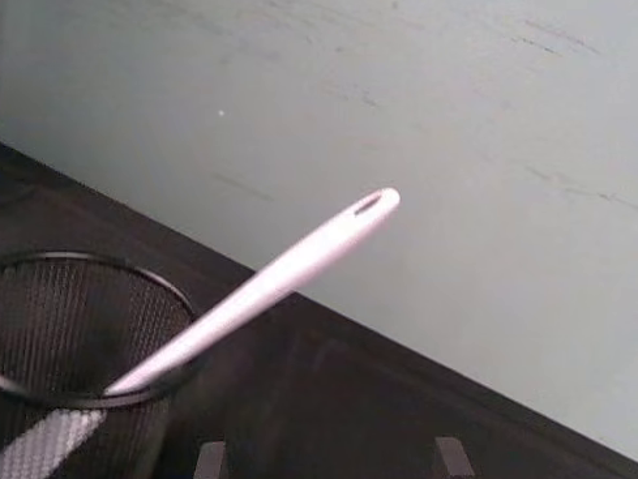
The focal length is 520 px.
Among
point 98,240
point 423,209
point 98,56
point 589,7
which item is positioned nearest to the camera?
point 98,240

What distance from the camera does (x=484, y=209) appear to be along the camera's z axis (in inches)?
27.78

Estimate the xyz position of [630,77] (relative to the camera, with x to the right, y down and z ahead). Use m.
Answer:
(0.361, -0.187, 0.619)

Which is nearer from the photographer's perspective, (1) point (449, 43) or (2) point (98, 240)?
(2) point (98, 240)

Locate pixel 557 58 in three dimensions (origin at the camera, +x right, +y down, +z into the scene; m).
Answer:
(0.282, -0.214, 0.629)

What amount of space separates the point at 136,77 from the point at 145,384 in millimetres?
704

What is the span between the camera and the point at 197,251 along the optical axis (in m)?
0.444

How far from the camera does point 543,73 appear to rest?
63.9cm

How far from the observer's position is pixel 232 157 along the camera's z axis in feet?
2.541

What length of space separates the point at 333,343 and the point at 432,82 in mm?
408

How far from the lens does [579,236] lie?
689mm

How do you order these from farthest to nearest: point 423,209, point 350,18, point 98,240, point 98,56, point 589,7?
point 98,56 → point 423,209 → point 350,18 → point 589,7 → point 98,240

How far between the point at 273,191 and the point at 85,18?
15.08 inches

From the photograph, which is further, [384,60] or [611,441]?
[611,441]

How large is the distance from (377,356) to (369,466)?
0.109 metres

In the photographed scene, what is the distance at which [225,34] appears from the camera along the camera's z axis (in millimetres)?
720

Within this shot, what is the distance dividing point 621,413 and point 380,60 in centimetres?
61.0

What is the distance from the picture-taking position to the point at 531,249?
70.8cm

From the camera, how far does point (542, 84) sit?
643 millimetres

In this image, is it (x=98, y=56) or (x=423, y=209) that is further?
(x=98, y=56)

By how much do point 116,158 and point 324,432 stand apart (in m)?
0.655

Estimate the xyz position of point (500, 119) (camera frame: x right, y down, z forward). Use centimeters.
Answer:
(22.8, -15.1, 66.6)

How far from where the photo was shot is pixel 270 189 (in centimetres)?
77.5
